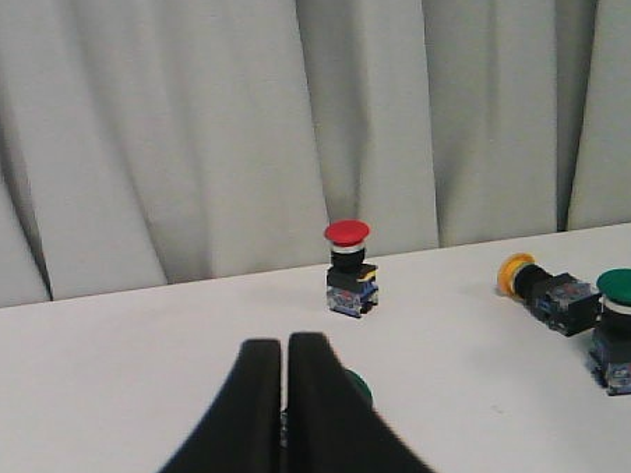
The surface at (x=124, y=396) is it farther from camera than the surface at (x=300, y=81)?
No

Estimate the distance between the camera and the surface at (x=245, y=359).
111mm

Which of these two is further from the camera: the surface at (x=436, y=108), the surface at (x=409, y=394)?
The surface at (x=436, y=108)

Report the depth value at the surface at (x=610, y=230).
684mm

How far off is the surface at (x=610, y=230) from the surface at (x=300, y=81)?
340mm

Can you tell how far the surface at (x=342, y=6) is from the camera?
578mm

